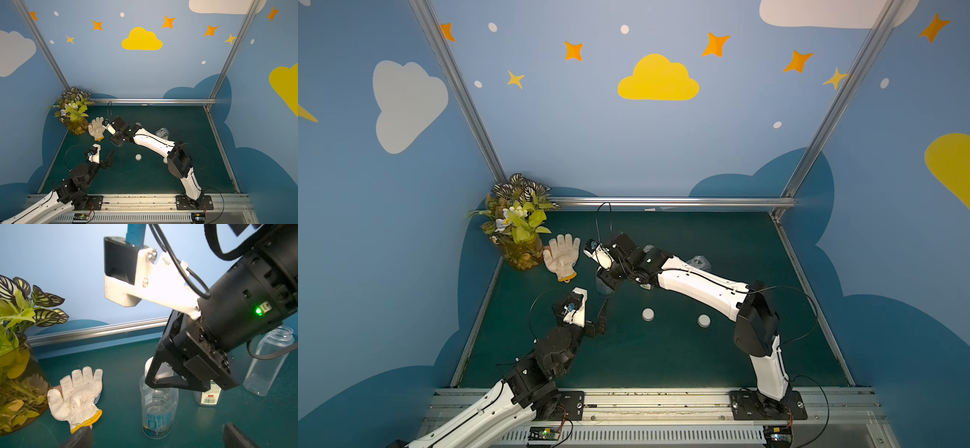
Q1. Are my finger tips less than 5 centimetres off from the blue-labelled bottle near 159,407? (yes/no)
A1. no

Q2. Is the separation between the barcode-labelled bottle near 208,396 and the tool tip below 20 centimetres? (yes/no)
A2. no

